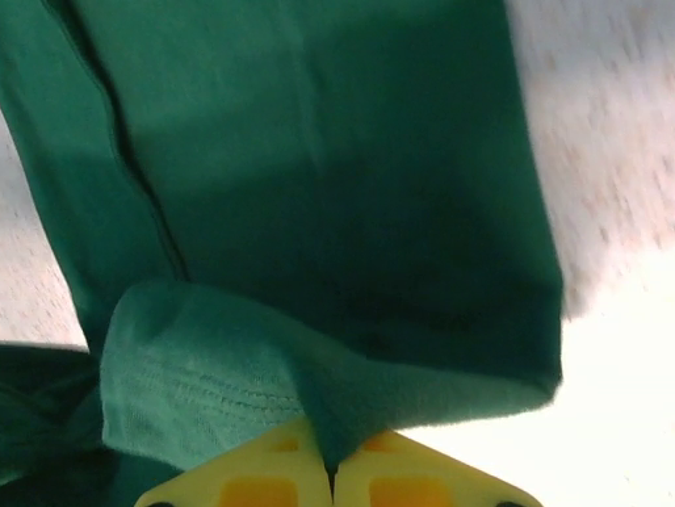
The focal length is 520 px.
sensor-to-point at (673, 495) distance - 178 millimeters
deeper object, the point at (398, 344) vs the point at (294, 502) - the point at (398, 344)
the point at (130, 271) depth estimate - 294 millimeters
the point at (398, 344) / the point at (130, 271) distance - 175 millimeters
the point at (283, 242) vs the point at (516, 4) nearer - the point at (516, 4)
